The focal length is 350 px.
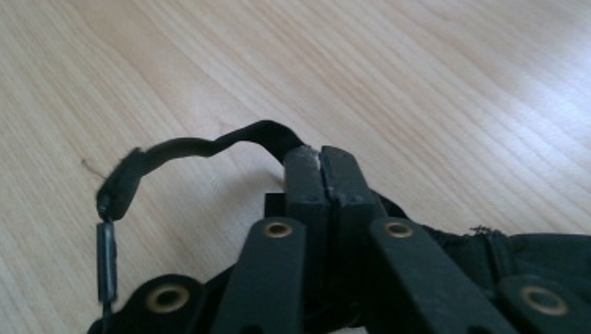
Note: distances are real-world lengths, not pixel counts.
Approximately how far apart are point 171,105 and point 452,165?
0.358ft

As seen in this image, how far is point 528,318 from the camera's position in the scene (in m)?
0.052

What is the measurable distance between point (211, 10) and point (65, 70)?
6.7 cm

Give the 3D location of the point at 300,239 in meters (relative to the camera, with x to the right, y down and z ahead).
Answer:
(0.001, 0.014, 0.069)

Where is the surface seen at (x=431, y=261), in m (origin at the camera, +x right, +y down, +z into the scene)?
(0.025, 0.017, 0.063)

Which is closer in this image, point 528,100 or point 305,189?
point 305,189

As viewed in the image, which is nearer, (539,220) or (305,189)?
(305,189)

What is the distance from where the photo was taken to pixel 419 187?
126mm

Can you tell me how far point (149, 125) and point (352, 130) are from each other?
2.99 inches

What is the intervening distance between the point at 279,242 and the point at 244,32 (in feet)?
0.375

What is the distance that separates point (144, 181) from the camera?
114 millimetres

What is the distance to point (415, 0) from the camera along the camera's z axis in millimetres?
178

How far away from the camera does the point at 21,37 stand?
136 mm

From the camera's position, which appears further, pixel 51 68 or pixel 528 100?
pixel 528 100

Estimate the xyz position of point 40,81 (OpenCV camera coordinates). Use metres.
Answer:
(-0.097, -0.033, 0.127)

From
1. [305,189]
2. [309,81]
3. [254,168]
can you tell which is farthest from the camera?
[309,81]

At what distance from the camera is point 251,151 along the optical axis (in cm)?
12.0

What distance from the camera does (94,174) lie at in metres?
0.113

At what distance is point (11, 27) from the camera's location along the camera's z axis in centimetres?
13.8

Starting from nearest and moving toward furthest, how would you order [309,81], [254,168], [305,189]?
[305,189] → [254,168] → [309,81]

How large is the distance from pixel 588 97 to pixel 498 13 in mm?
61

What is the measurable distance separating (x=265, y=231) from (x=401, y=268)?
0.027 meters

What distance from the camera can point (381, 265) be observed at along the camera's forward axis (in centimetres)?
6.7
